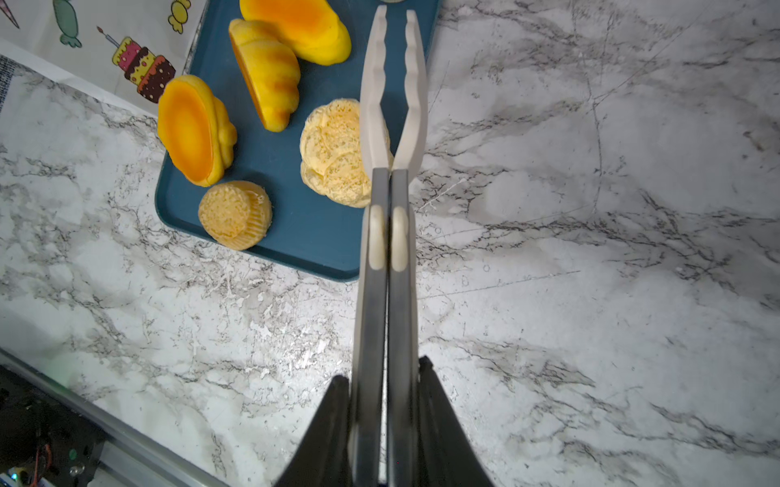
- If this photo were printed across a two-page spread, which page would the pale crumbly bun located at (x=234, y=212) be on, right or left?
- left
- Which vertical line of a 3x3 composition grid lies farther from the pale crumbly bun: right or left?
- right
